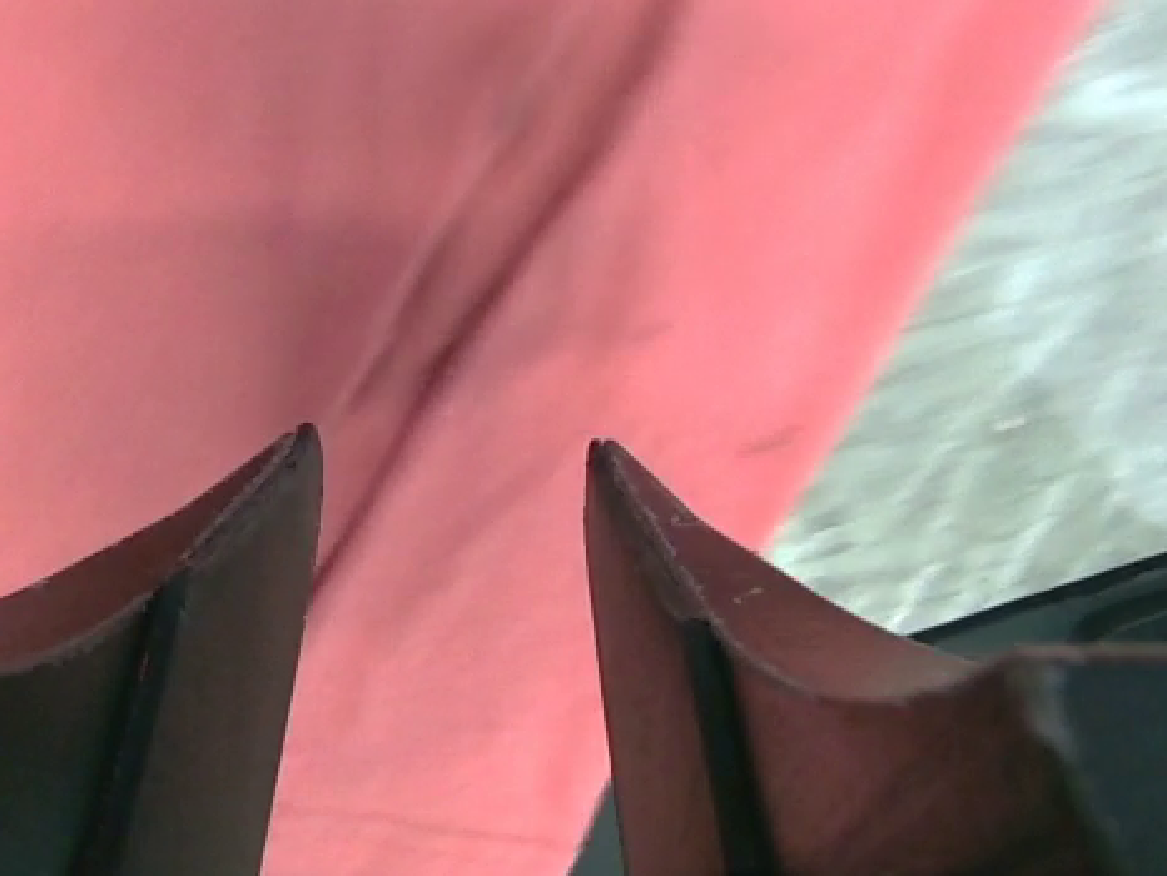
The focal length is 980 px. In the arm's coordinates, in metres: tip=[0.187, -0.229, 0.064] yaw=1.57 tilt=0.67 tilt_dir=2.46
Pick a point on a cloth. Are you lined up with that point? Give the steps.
Cloth: pixel (484, 103)
Where the gripper would land if lowered straight down: (338, 338)
Gap right in the image ≈ 0.031 m
Gap up in the image ≈ 0.045 m
Image right, in the arm's axes = (cos(yaw), sin(yaw)) = (cos(1.57), sin(1.57)) = (0.001, 1.000)
Image up, in the arm's axes = (-sin(yaw), cos(yaw)) = (-1.000, 0.001)
Move = gap right * image right + gap up * image up = 0.031 * (0.001, 1.000) + 0.045 * (-1.000, 0.001) = (-0.045, 0.031) m
Goal = tip + move = (0.187, -0.229) + (-0.045, 0.031) = (0.142, -0.198) m
Length of the move = sqrt((-0.045)^2 + 0.031^2) = 0.055 m
Lined up (within 0.02 m)? 0.055 >= 0.02, so no
